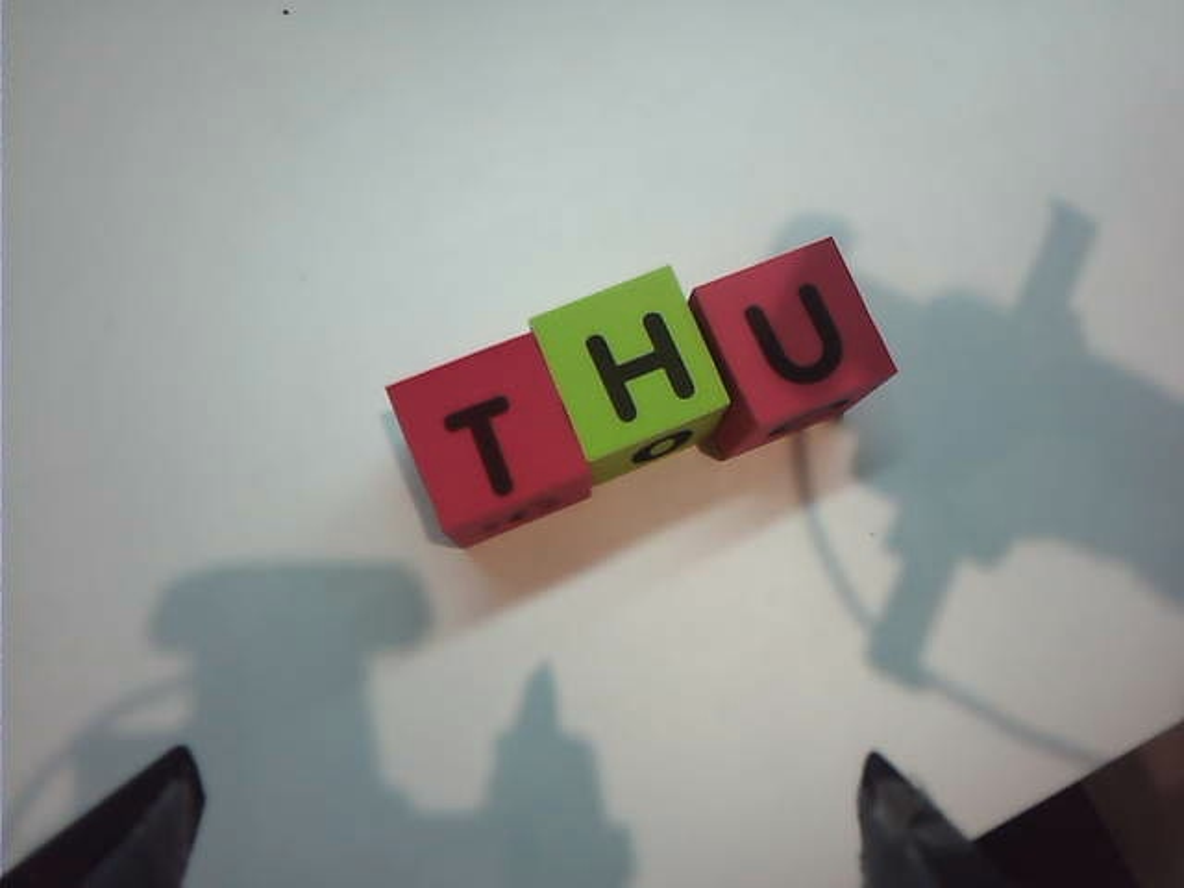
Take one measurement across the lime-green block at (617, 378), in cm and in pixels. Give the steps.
True size ≈ 4.9 cm
Endpoints: (564, 401), (704, 343)
Apparent size = √((704 − 564)² + (401 − 343)²) = 152 px
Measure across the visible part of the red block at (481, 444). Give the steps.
True size ≈ 4.8 cm
Endpoints: (420, 469), (564, 411)
Apparent size = √((564 − 420)² + (469 − 411)²) = 155 px
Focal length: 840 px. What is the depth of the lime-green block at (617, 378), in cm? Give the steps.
Depth = focal length × true size / apparent size = 840 × 4.9 / 152 = 27.1 cm
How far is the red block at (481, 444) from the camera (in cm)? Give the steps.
Depth = focal length × true size / apparent size = 840 × 4.8 / 155 = 26.0 cm
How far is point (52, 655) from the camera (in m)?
0.29
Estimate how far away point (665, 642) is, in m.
0.30
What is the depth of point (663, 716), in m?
0.29
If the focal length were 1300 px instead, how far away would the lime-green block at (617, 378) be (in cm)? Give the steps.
Depth = focal length × true size / apparent size = 1300 × 4.9 / 152 = 41.9 cm
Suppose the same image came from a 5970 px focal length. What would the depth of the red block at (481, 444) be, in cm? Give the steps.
Depth = focal length × true size / apparent size = 5970 × 4.8 / 155 = 184.9 cm
